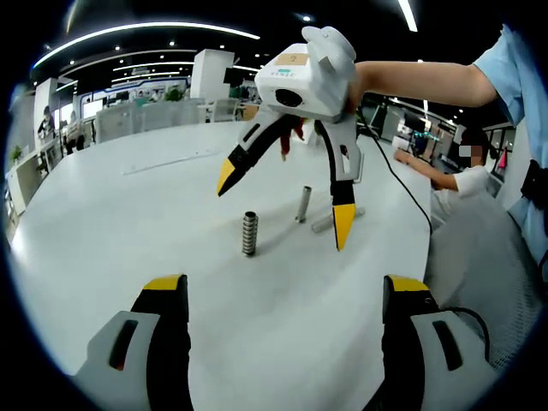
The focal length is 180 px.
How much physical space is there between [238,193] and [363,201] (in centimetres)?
26.4

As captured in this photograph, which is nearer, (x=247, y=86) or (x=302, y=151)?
(x=302, y=151)

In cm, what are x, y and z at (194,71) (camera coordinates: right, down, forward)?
(-253.3, -374.9, 384.8)

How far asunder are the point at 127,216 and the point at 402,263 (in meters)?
0.438

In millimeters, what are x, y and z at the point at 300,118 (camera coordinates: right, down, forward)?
(20, -88, 182)

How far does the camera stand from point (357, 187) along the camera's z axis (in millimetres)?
437

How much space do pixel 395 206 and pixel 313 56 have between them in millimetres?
394

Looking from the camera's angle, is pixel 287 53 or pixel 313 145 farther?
pixel 313 145

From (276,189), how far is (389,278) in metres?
0.286

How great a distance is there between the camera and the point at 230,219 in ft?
0.847

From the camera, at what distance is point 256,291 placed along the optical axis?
166mm

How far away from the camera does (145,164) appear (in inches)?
14.94

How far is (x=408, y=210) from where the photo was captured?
1.232 ft

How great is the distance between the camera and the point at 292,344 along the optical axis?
12.1 cm

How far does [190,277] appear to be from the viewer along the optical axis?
0.533 ft

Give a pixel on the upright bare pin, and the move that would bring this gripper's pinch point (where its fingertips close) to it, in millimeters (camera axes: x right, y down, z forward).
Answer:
(304, 203), offset (30, -54, 147)

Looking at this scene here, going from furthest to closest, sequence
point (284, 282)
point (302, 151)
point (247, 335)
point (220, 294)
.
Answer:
point (302, 151), point (284, 282), point (220, 294), point (247, 335)

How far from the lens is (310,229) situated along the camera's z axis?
0.876 ft
